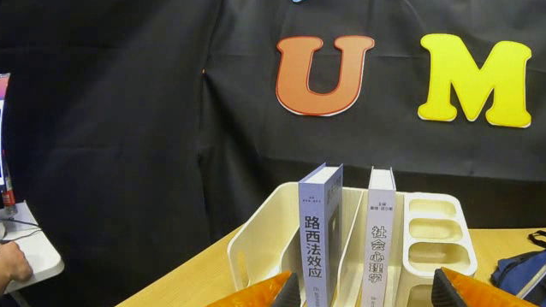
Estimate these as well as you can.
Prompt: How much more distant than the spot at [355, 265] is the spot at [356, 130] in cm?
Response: 24.9 cm

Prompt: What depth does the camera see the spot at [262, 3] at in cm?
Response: 87.5 cm

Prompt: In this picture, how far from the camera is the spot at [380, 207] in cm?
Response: 29.9 cm

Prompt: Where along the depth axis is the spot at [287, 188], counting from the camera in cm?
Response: 55.6 cm

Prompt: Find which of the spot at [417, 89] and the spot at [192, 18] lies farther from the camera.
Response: The spot at [192, 18]

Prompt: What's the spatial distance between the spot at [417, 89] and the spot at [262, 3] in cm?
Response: 65.6 cm

